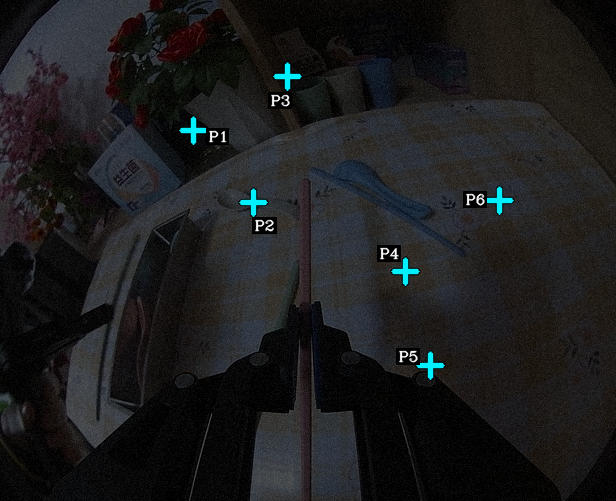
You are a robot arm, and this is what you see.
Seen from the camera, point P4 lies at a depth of 19.0 cm.
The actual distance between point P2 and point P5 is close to 26.7 cm.
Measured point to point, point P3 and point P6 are 46.0 cm apart.
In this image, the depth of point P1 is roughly 57.8 cm.
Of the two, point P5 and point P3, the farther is point P3.
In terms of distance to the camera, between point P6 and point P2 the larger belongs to point P2.
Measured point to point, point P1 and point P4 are 68.2 cm apart.
